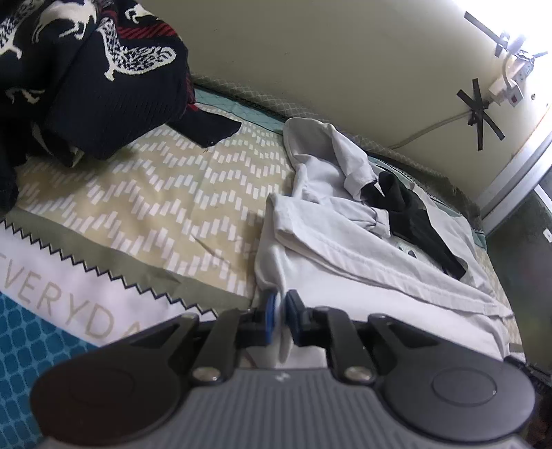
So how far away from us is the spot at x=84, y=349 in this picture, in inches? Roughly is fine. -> Roughly 4 inches from the viewpoint.
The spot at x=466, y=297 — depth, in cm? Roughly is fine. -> About 25 centimetres from the camera.
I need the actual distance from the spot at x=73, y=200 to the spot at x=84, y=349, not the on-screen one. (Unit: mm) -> Best guess: 106 millimetres.
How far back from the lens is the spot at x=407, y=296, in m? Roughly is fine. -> Maybe 0.21 metres.
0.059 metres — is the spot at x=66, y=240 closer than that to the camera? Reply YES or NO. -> NO.
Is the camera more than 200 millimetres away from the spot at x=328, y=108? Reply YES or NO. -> YES.
